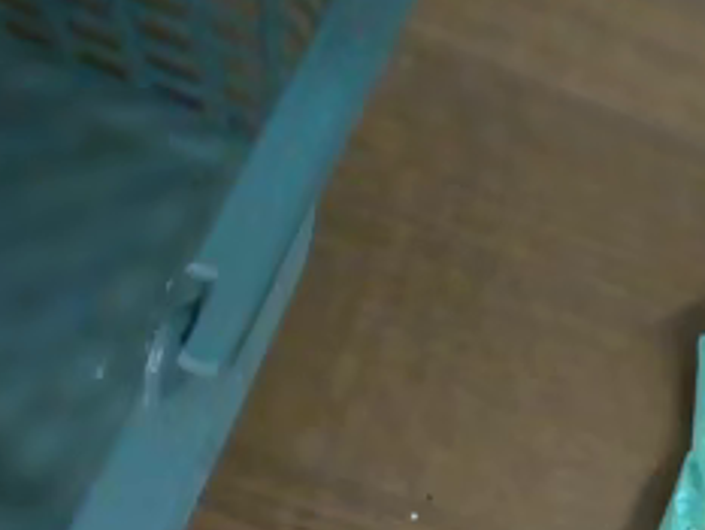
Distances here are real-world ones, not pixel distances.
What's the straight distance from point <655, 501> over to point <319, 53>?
They're about 0.323 metres apart.
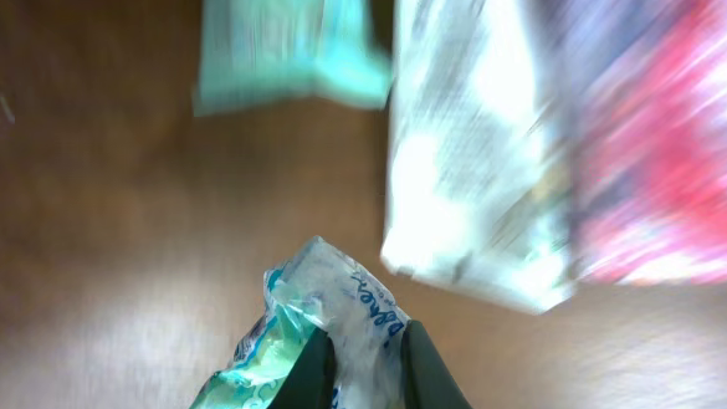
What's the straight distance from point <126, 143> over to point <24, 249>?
They're about 0.093 metres apart.
